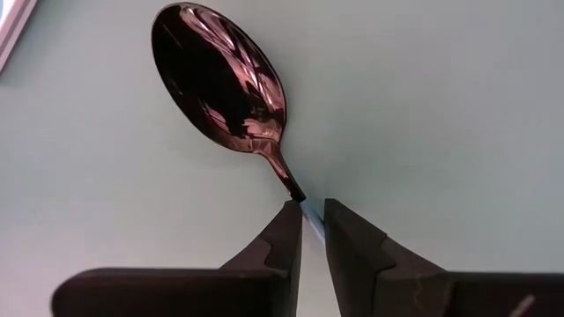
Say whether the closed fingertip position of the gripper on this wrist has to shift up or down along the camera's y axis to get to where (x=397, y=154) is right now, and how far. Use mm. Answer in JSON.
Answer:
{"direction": "up", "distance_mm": 22}

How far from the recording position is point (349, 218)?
0.09 metres

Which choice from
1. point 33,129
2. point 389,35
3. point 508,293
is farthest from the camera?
point 33,129

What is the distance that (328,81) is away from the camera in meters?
0.11

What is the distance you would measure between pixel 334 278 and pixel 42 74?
0.14m

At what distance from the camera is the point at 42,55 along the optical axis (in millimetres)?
119

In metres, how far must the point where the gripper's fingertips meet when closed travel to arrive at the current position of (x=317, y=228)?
0.02

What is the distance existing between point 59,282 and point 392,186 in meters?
0.17

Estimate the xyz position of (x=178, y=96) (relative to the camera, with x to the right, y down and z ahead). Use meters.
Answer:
(-0.041, -0.025, 0.110)

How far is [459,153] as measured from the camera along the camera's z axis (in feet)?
0.38

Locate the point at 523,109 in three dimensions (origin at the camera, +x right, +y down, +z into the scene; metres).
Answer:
(0.092, -0.020, 0.109)

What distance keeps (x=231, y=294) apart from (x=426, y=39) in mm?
112

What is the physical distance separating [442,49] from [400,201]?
62mm

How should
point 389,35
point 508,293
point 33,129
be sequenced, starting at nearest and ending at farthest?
point 508,293 < point 389,35 < point 33,129

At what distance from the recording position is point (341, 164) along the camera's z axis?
12.0 centimetres

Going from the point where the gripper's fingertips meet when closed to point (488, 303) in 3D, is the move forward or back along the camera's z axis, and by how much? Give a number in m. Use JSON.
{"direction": "back", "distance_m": 0.074}

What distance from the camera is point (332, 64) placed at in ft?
0.36

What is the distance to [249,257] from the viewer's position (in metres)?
0.06

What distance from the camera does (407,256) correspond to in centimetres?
6.4

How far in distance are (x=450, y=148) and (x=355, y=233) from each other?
6.7 centimetres

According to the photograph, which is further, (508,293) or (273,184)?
(273,184)

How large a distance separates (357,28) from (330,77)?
2.0cm

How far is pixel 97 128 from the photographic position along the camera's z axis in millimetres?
125

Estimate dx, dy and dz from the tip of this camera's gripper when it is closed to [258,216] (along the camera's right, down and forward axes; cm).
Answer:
(-2.2, 0.6, 1.9)

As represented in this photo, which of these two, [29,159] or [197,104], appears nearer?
[197,104]

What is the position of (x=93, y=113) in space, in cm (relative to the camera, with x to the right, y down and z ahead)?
(-8.4, -2.1, 12.4)
